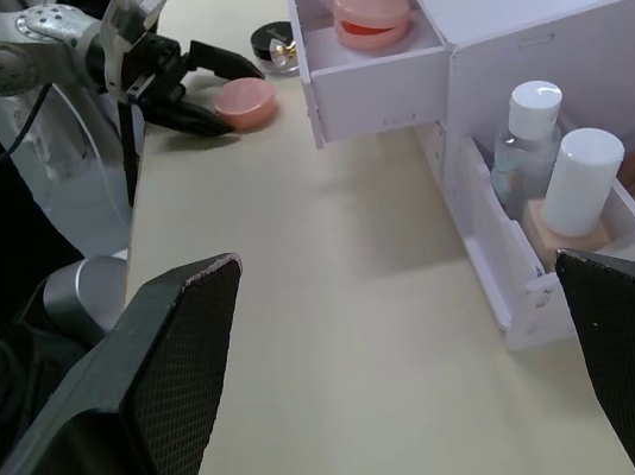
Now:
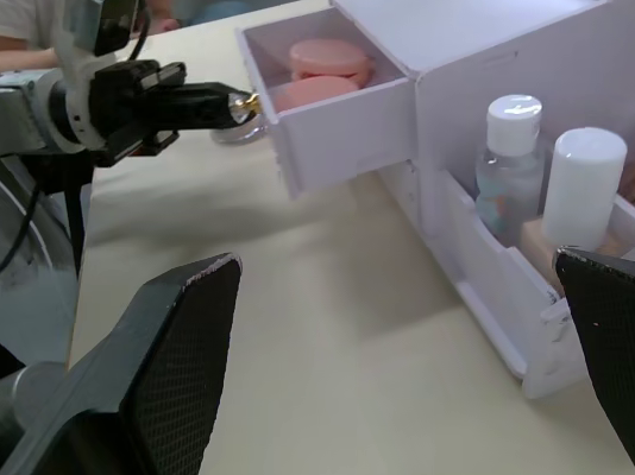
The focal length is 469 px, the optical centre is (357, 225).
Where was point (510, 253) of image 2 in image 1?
[511, 225]
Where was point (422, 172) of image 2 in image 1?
[448, 137]
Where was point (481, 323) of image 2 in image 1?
[480, 279]
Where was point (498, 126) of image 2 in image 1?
[519, 111]
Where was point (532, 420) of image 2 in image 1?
[507, 367]
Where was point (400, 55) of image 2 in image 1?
[441, 23]
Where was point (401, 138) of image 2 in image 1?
[431, 104]
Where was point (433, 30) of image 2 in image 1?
out of view
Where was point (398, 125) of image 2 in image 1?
[430, 92]
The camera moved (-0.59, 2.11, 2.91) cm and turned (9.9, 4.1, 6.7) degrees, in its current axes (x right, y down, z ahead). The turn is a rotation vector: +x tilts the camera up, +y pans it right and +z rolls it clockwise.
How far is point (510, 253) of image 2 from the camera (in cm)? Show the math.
In image 1: (511, 225)
Lens distortion: small
With the camera's turn undone = (511, 225) rotated by (-9.9, -4.1, -6.7) degrees = (480, 290)
Shift in y = 290 - 253 = 37 px
Pixels from centre = 290 - 225 = 65 px
Depth = (focal length · move down - pixels from centre · move ahead) / shift = (469 · 2.11 - 65 · 2.91) / 37 = (989.59 - 189.15) / 37 = 800.44 / 37 = 21.6 cm
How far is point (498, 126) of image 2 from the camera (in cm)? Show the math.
In image 1: (519, 111)
Lens distortion: small
With the camera's turn undone = (519, 111) rotated by (-9.9, -4.1, -6.7) degrees = (469, 180)
Shift in y = 180 - 126 = 54 px
Pixels from centre = 180 - 225 = -45 px
Depth = (focal length · move down - pixels from centre · move ahead) / shift = (469 · 2.11 - (-45) · 2.91) / 54 = (989.59 - (-130.95)) / 54 = 1120.54 / 54 = 20.8 cm
